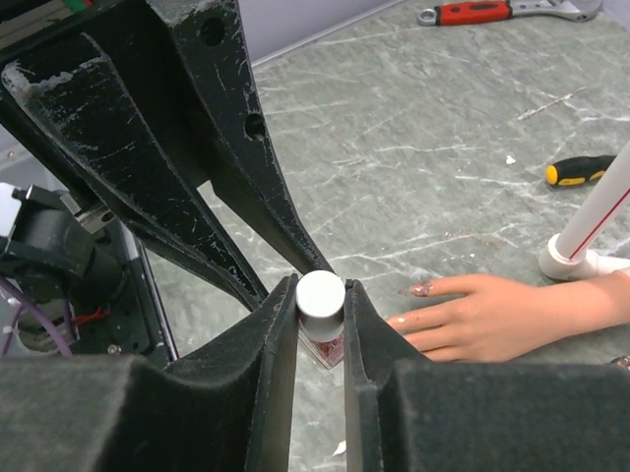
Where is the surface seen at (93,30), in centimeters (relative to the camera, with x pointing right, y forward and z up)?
(-5.4, 10.7, 5.0)

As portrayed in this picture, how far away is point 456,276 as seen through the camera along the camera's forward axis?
40.2 centimetres

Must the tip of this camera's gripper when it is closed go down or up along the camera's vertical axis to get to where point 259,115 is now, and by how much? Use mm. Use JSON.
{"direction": "up", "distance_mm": 57}

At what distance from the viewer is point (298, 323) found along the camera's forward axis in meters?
0.140

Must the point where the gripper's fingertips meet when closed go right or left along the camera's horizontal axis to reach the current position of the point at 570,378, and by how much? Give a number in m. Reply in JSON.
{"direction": "right", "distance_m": 0.017}

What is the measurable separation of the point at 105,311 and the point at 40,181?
26.6 cm

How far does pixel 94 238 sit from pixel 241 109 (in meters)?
0.449

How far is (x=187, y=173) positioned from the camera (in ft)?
0.531

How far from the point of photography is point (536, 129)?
1.670ft

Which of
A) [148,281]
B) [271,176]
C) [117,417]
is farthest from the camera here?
[148,281]

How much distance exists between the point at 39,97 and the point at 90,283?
0.387 metres

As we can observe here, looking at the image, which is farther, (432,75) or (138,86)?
(432,75)

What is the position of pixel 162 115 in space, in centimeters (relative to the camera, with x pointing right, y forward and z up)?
(-4.8, 13.7, 3.8)

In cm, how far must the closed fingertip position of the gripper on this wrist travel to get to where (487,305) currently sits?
27.7

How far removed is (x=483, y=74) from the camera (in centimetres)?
56.4

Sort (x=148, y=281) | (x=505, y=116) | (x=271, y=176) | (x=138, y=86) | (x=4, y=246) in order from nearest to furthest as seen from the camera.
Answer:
(x=138, y=86) → (x=271, y=176) → (x=4, y=246) → (x=148, y=281) → (x=505, y=116)

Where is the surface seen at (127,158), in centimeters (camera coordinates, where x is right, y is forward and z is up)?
(-5.1, 12.0, 2.1)

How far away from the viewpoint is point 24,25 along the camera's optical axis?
0.102 meters

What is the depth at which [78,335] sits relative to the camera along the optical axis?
0.464m

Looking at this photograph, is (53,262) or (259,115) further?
(53,262)

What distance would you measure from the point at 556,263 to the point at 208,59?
0.378 metres

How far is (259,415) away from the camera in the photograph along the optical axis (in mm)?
71

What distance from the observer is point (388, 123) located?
21.69 inches

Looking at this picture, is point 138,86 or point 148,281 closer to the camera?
point 138,86

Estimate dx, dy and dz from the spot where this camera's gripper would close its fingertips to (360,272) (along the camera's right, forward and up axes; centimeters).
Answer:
(4.7, 31.2, -2.2)

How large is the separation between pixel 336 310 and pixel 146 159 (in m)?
0.070

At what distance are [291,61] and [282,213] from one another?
544mm
